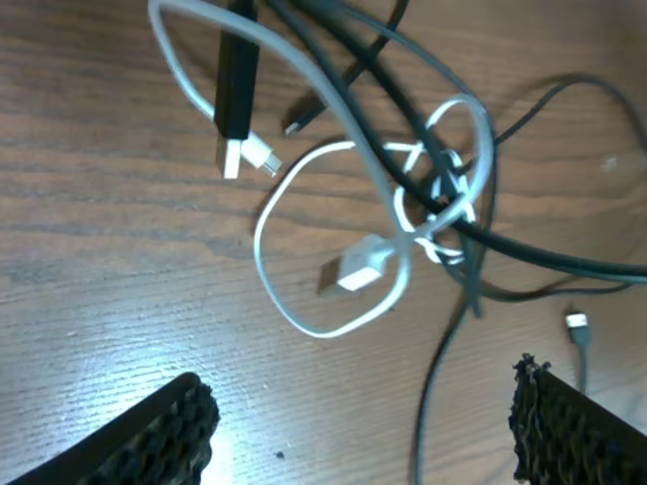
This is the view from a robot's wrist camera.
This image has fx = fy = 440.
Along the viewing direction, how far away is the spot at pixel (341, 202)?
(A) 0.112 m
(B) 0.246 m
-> (B) 0.246 m
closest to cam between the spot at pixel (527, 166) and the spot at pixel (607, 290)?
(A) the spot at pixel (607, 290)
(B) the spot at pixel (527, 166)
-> (B) the spot at pixel (527, 166)
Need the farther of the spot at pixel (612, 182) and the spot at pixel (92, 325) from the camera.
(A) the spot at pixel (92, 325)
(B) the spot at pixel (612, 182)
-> (B) the spot at pixel (612, 182)
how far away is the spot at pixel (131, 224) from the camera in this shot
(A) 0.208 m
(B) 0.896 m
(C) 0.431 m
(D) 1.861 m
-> (A) 0.208 m
